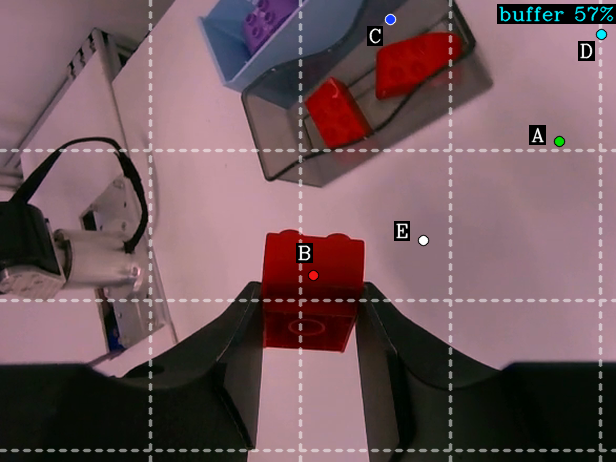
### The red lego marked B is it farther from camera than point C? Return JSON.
{"value": false}

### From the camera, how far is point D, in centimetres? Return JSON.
{"value_cm": 24}

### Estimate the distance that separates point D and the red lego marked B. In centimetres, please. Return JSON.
{"value_cm": 24}

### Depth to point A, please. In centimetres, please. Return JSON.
{"value_cm": 25}

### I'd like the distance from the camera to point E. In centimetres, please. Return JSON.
{"value_cm": 29}

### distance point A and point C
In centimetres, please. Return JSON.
{"value_cm": 16}

